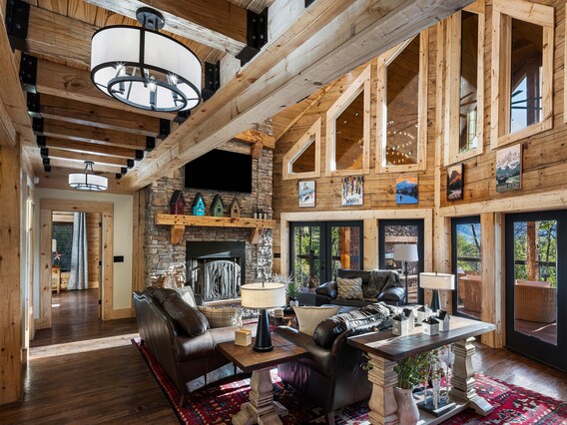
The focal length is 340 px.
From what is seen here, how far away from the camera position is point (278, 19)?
5.88 feet

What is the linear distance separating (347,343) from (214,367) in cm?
143

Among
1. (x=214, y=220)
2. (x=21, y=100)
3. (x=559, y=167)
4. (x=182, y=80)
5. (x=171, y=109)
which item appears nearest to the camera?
(x=182, y=80)

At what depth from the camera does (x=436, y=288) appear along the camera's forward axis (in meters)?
3.86

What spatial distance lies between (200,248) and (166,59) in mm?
5897

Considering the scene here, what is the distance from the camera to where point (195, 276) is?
7138mm

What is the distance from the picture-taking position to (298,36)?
1.85 m

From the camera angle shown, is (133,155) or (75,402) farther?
(133,155)

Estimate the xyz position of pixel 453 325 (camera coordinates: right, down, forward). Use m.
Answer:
(1.71, 1.14, 3.35)

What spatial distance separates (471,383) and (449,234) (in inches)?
125

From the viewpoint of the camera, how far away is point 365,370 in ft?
10.3

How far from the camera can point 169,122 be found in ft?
11.7

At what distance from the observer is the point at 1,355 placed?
3.45 meters

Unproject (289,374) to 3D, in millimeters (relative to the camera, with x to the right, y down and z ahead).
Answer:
(67, 1657, 3441)

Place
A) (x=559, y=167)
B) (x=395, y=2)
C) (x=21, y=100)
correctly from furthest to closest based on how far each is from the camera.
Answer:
1. (x=559, y=167)
2. (x=21, y=100)
3. (x=395, y=2)

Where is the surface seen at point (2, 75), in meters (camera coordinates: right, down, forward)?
(-1.81, -0.88, 2.20)

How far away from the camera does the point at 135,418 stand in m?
3.11

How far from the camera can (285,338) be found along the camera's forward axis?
10.9ft

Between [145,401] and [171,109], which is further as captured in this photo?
[145,401]

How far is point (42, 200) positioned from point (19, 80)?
14.7ft

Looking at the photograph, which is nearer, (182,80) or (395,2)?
(395,2)

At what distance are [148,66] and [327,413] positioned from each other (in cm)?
289

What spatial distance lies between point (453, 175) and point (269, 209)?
160 inches
